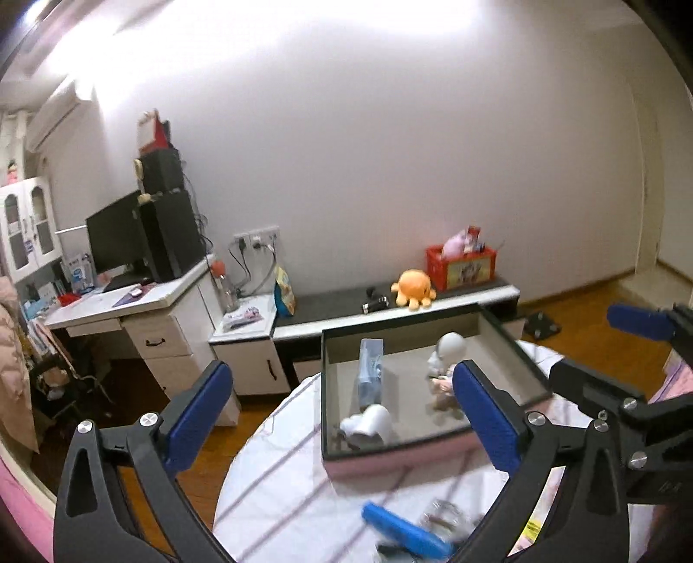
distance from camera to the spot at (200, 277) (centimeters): 110
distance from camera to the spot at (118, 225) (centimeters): 102
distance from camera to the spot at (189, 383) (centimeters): 97
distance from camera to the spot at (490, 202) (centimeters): 127
